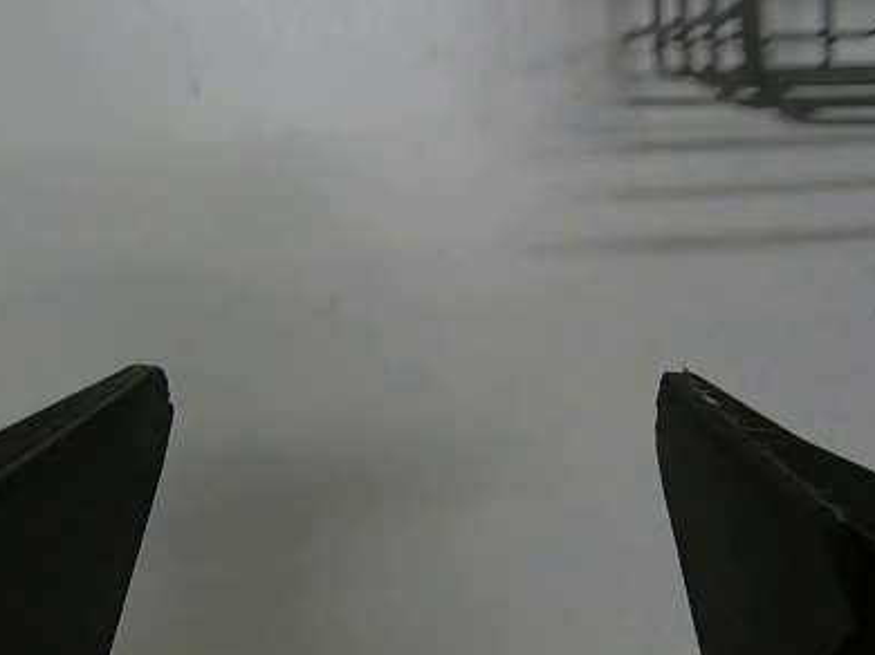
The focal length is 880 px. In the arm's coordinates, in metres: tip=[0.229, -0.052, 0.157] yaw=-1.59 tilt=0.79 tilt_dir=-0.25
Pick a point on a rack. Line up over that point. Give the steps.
Rack: at (777, 14)
Going straight down, the gripper lands at: (323, 290)
Gap right in the image ~ 0.165 m
Gap up in the image ~ 0.098 m
Image right, in the arm's axes = (cos(yaw), sin(yaw)) = (cos(-1.59), sin(-1.59)) = (-0.019, -1.000)
Image up, in the arm's axes = (-sin(yaw), cos(yaw)) = (1.000, -0.019)
Move = gap right * image right + gap up * image up = 0.165 * (-0.019, -1.000) + 0.098 * (1.000, -0.019) = (0.095, -0.167) m
New position = tip + move = (0.229, -0.052) + (0.095, -0.167) = (0.324, -0.219) m
Distance to move = sqrt(0.095**2 + (-0.167)**2) = 0.192 m
Lined up before moving (within 0.02 m)? 0.192 >= 0.02, so no
